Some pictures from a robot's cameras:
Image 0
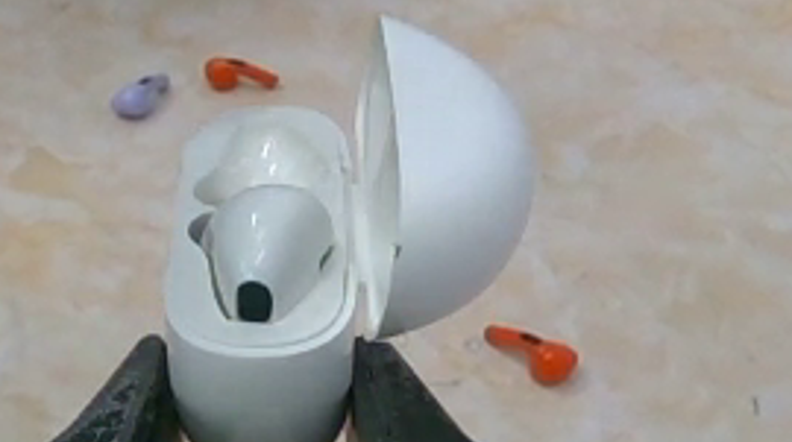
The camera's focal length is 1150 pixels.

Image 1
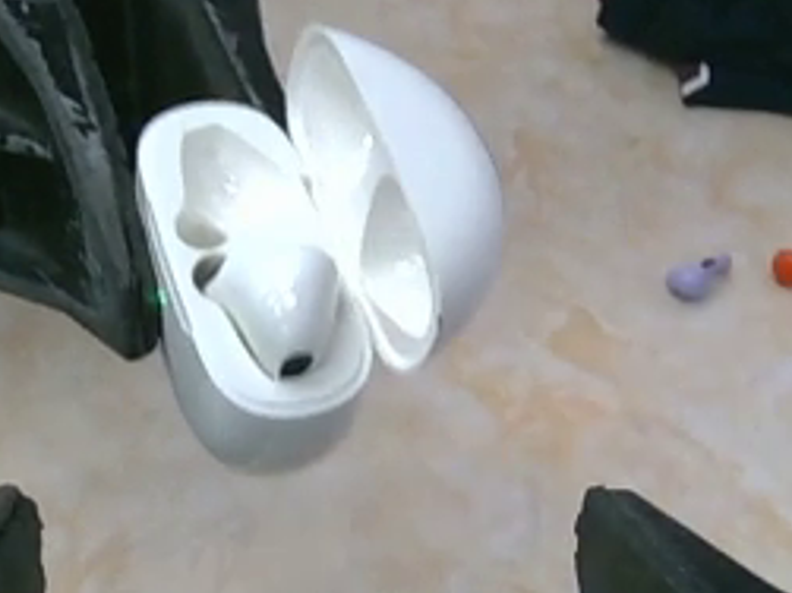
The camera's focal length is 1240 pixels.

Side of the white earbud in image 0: left.
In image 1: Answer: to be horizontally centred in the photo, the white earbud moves right.
